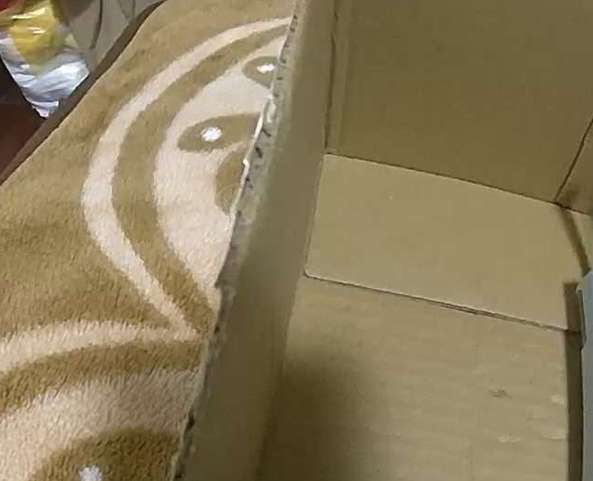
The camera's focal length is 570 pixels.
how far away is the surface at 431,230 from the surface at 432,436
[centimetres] 8.5 centimetres
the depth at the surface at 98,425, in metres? 0.184 metres
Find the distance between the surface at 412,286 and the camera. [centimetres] 20.5 centimetres
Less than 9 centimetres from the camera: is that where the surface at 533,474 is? no
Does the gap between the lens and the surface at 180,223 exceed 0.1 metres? yes
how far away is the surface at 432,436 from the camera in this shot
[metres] 0.168 metres
